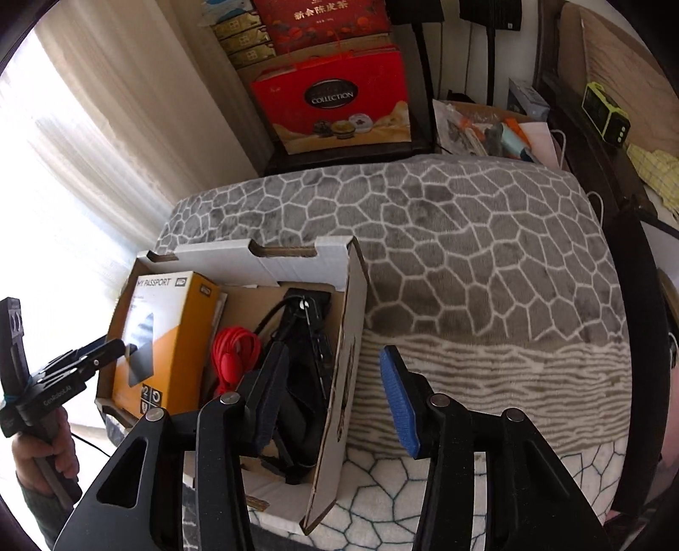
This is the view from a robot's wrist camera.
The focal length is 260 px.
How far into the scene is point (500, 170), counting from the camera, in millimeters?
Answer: 233
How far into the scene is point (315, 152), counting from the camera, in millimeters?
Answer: 618
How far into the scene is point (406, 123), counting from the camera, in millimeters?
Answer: 508
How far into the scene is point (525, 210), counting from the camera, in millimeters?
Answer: 205
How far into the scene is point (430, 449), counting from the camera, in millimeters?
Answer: 62
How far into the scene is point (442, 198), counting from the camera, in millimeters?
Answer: 234
